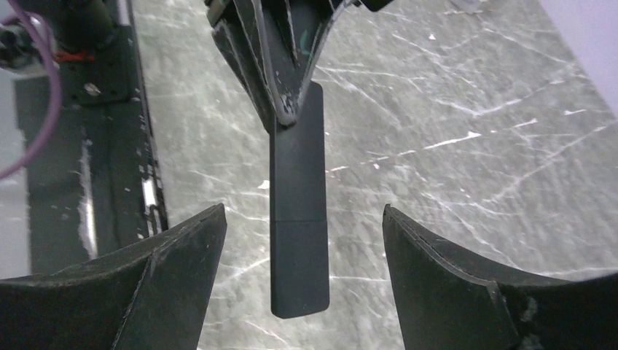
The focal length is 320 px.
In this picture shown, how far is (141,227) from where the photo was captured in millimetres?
332

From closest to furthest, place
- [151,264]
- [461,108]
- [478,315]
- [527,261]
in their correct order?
[478,315], [151,264], [527,261], [461,108]

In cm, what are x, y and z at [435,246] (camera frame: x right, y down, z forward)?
(3.6, 2.2, 9.4)

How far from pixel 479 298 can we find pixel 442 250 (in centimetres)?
3.0

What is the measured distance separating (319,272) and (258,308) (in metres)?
0.164

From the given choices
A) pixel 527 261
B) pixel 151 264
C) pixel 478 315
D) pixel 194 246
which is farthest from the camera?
pixel 527 261

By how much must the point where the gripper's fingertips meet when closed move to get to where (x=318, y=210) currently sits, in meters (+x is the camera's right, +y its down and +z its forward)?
(0.008, 0.005, 0.054)

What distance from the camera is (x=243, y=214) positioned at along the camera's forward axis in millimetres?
357

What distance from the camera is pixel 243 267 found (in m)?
0.337

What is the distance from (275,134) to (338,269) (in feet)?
0.700

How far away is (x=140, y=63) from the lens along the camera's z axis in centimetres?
40.1

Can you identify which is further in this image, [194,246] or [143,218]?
[143,218]

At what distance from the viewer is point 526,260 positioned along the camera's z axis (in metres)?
0.403

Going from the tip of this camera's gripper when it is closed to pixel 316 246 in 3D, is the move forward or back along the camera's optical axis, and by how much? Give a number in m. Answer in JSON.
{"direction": "forward", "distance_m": 0.048}

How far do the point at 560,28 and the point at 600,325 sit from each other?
0.739 metres

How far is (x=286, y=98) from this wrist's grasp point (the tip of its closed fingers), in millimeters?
79

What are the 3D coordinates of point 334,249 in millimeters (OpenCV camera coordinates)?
(23, 86, 362)

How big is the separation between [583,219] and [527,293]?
527 mm

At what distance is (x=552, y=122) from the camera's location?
495 millimetres

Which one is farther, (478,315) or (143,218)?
(143,218)

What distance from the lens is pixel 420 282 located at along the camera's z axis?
95 mm

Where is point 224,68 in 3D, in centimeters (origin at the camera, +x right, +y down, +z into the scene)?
(-12.0, -14.0, 41.8)

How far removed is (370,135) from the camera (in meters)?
0.424

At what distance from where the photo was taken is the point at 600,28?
0.522 meters

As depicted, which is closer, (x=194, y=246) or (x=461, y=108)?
(x=194, y=246)

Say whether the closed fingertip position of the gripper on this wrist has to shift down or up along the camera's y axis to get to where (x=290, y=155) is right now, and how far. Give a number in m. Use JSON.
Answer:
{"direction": "up", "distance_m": 0.030}
